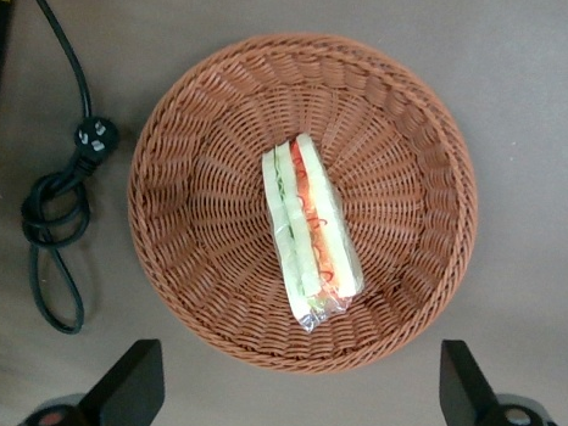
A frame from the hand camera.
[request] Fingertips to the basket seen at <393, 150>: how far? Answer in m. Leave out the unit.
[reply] 0.278
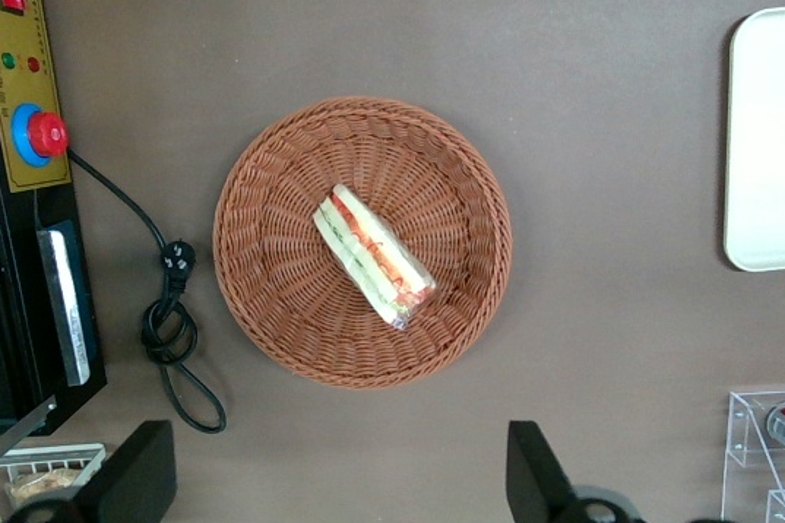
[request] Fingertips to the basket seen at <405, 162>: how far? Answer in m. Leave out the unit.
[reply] 0.436
